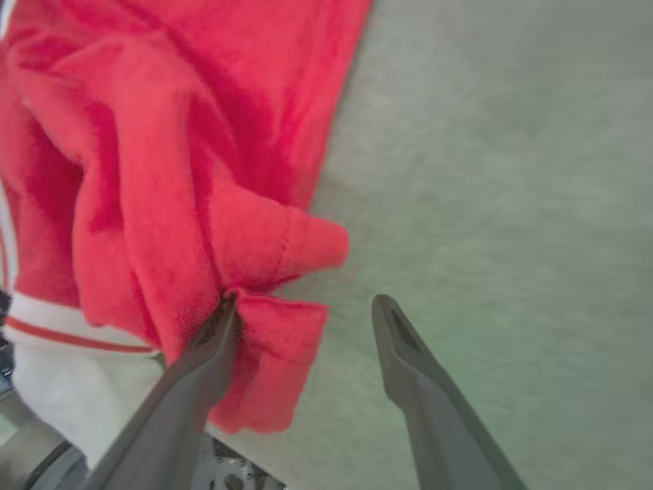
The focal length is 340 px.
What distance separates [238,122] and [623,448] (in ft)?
0.62

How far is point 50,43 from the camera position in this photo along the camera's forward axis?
0.411 feet

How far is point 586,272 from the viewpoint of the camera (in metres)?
0.12

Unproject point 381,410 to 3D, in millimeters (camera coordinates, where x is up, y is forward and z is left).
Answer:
(-68, 139, -22)

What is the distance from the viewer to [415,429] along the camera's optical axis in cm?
7.5

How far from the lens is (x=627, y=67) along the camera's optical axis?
0.11m

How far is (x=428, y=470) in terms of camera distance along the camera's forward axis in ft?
0.22

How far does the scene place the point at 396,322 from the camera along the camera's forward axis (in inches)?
3.73

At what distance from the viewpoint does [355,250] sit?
0.432ft

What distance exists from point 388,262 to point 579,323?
7.0cm

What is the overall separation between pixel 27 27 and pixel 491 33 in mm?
183

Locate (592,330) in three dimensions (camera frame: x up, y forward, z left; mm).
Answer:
(-30, 123, -93)

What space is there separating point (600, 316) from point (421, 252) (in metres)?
0.07

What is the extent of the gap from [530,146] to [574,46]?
0.04 metres

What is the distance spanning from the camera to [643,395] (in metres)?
0.12

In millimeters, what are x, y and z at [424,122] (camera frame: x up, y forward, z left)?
(43, 122, -35)

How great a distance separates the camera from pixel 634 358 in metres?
0.12

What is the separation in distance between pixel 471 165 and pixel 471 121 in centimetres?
1.5
